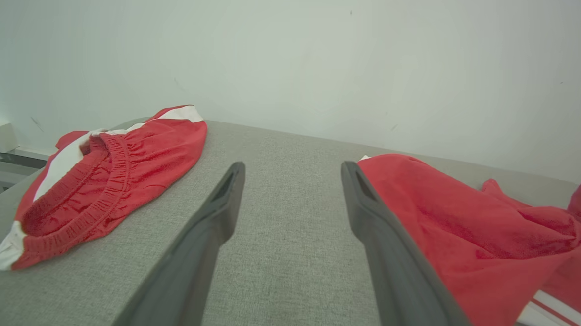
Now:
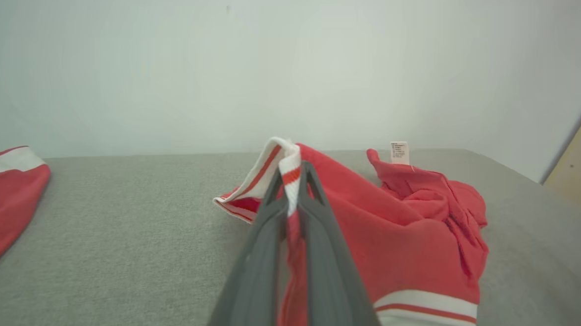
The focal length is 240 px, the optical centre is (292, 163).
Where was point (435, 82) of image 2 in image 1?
[558, 103]
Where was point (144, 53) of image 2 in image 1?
[276, 46]
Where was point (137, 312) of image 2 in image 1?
[281, 228]
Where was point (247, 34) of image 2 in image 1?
[365, 36]
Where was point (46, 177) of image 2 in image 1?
[205, 129]
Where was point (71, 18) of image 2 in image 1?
[229, 12]
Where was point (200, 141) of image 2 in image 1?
[303, 126]
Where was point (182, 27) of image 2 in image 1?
[311, 26]
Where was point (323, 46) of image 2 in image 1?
[437, 52]
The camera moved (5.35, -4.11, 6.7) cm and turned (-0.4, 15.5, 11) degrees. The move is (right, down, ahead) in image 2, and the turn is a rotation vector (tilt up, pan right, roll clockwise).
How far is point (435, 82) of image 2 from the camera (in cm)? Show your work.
In image 1: (558, 103)
Lens distortion: too large to triangulate
Depth ≈ 69.2 cm
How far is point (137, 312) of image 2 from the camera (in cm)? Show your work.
In image 1: (281, 228)
Lens distortion: small
Without the rotation = (281, 228) rotated by (0.4, -15.5, -11) degrees = (227, 236)
Shift in x = 227 - 137 = 90 px
Pixels from centre = 227 - 292 = -65 px
Depth = (focal length * move right - pixels from centre * move ahead) / shift = (240 * 5.35 - (-65) * 6.7) / 90 = (1284 - (-435.5)) / 90 = 1719.5 / 90 = 19.1 cm
